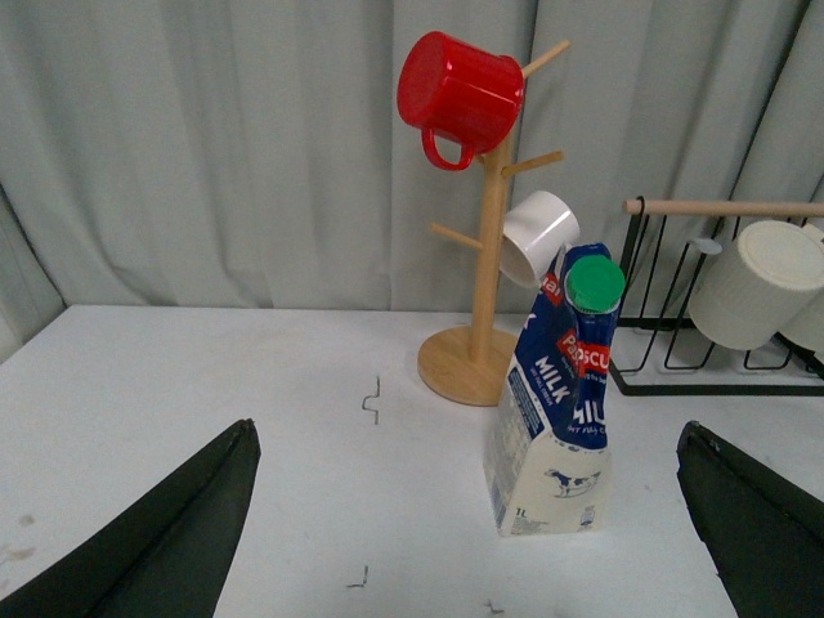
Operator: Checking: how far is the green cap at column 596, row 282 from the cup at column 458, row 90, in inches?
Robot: 6.8
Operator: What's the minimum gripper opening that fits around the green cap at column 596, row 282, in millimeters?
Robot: 31
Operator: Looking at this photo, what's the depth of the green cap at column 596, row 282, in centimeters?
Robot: 28.1
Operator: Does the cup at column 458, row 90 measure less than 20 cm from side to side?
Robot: Yep
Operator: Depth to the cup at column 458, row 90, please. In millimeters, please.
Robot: 357
